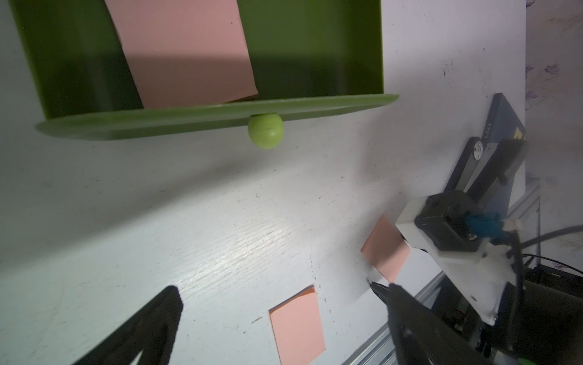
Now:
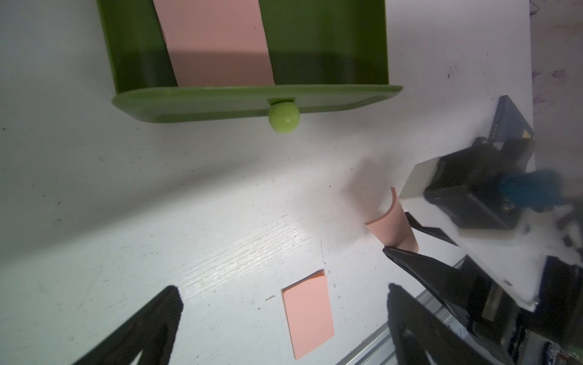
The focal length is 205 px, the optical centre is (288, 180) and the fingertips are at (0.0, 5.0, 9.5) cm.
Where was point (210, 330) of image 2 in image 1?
[191, 361]
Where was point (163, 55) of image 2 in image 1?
[118, 58]
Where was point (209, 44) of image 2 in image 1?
[176, 46]
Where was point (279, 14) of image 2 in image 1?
[260, 11]
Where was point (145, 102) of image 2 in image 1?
[80, 130]
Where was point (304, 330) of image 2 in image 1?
[294, 348]
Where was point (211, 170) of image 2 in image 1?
[185, 188]
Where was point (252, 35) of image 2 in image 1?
[228, 36]
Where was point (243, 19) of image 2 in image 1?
[217, 16]
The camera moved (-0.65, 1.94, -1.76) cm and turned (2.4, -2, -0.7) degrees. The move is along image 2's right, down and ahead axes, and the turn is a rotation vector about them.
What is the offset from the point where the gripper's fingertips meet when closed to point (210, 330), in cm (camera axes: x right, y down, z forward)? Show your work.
In image 1: (191, 361)
Lens distortion: small
With the camera's turn undone = (191, 361) rotated by (-2.4, 2, 0.7) degrees = (194, 373)
Parallax in y = 373 − 330 = 43 px
Pixels from centre = 373 − 180 = 193 px
Depth = (focal length × move down − pixels from centre × move ahead) / parallax = (205 × 1.94 − 193 × (-1.76)) / 43 = (397.7 − (-339.68)) / 43 = 737.38 / 43 = 17.1 cm
Right of the camera ≈ -6.5 cm
Down from the camera ≈ 11.7 cm
Offset = (right, down, depth) − fingertips = (-6.5, 11.7, 17.1) − (0.0, 5.0, 9.5) = (-6.5, 6.7, 7.6) cm
Is that point where the fingertips would close? no
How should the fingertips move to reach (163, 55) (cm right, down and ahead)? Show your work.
In image 1: (118, 58)
Lens distortion: small
With the camera's turn undone = (118, 58) rotated by (-2.4, 2, 0.7) degrees = (135, 71)
Parallax in x = 135 − 163 = -28 px
Pixels from centre = 135 − 288 = -153 px
Depth = (focal length × move right − pixels from centre × move ahead) / parallax = (205 × (-0.65) − (-153) × (-1.76)) / (-28) = (-133.25 − 269.28) / (-28) = -402.53 / (-28) = 14.4 cm
Right of the camera ≈ -8.8 cm
Down from the camera ≈ -8.3 cm
Offset = (right, down, depth) − fingertips = (-8.8, -8.3, 14.4) − (0.0, 5.0, 9.5) = (-8.8, -13.3, 4.9) cm
Is that point where the fingertips would close? no
